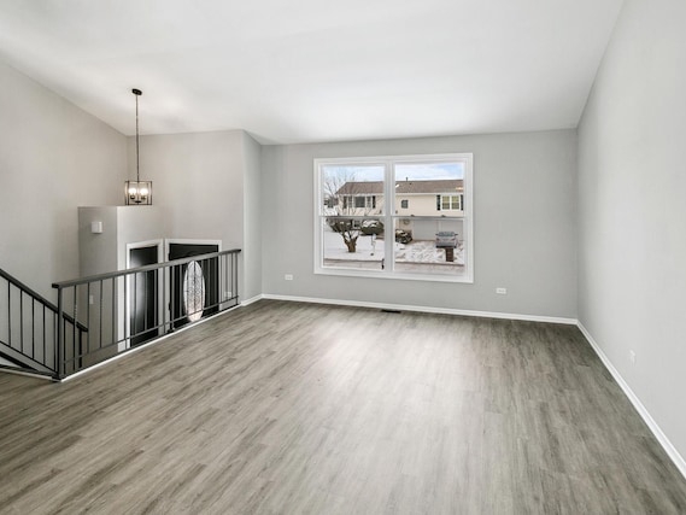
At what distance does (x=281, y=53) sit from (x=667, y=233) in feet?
12.4

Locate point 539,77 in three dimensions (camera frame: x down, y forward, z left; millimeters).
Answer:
(-1931, 4567, -2111)

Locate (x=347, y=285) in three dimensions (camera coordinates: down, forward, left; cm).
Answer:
(45, 686, -8)

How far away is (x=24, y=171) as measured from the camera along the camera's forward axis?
539 cm

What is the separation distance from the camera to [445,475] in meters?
2.39

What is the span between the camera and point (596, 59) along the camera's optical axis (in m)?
4.20

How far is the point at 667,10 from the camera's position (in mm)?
2594

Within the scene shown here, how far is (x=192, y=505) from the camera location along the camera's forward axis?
2108 millimetres

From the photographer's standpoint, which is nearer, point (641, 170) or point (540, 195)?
point (641, 170)

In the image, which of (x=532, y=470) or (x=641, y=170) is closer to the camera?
(x=532, y=470)

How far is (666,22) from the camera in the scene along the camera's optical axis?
262cm

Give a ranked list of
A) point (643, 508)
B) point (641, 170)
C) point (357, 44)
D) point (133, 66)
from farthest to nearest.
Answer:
point (133, 66) → point (357, 44) → point (641, 170) → point (643, 508)

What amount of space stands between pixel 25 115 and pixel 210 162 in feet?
7.87

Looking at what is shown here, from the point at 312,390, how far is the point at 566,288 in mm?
3990

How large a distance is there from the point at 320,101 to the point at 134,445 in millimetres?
4345

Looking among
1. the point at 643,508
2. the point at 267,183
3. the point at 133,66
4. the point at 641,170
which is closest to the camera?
the point at 643,508

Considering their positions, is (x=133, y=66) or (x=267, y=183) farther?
(x=267, y=183)

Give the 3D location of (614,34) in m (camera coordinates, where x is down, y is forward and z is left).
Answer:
(-1.95, 3.72, -2.37)

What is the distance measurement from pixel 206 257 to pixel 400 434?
403cm

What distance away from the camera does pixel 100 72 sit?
511 cm

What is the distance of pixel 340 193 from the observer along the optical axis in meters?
6.93

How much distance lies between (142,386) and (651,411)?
154 inches

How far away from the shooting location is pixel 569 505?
213 centimetres
